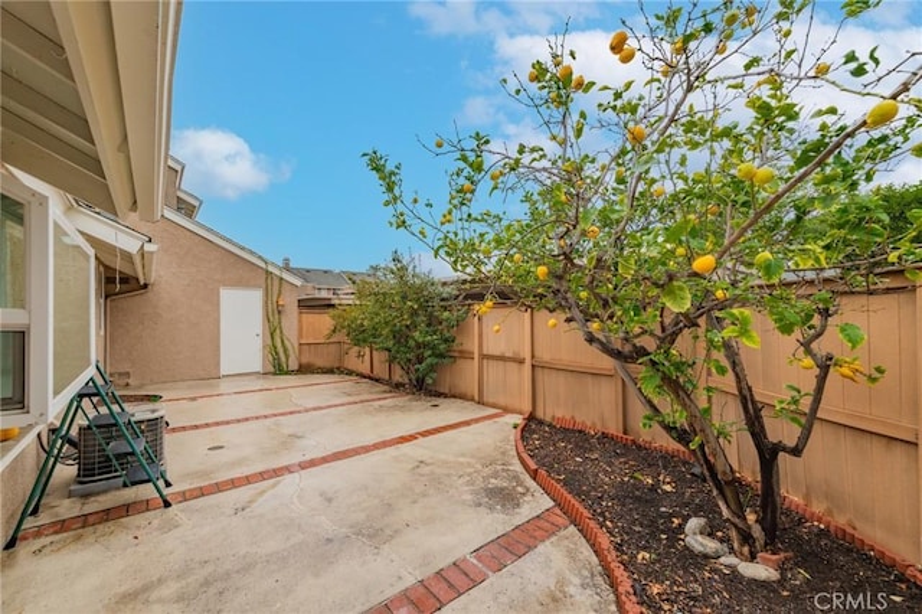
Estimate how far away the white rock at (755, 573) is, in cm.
229.9
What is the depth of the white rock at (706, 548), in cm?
256.1
